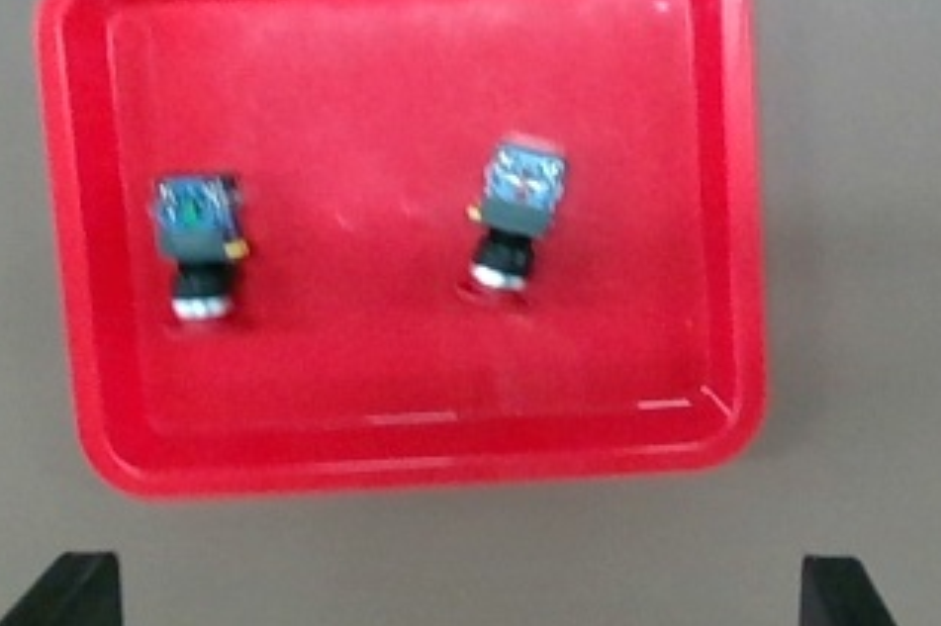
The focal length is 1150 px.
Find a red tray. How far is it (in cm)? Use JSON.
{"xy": [354, 72], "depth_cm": 55.9}
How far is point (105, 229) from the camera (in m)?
0.553
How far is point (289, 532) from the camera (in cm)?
58.3
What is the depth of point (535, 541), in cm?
58.3
